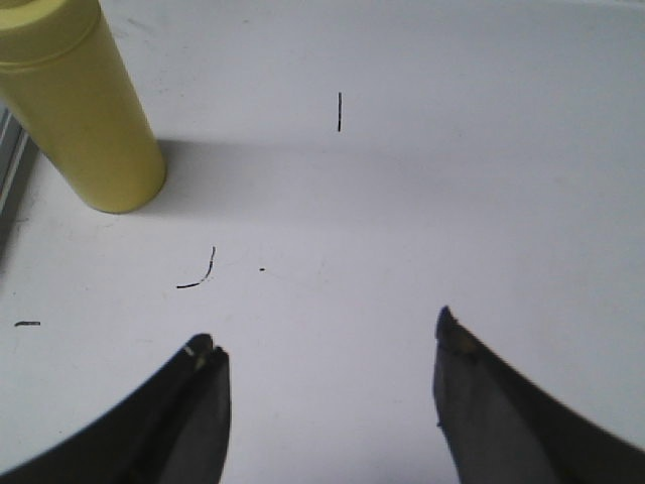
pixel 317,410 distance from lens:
30.1 cm
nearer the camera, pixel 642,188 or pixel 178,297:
pixel 178,297
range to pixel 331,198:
36.6 cm
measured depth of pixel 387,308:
33.1 cm
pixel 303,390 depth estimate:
30.6 cm
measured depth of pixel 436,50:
43.4 cm
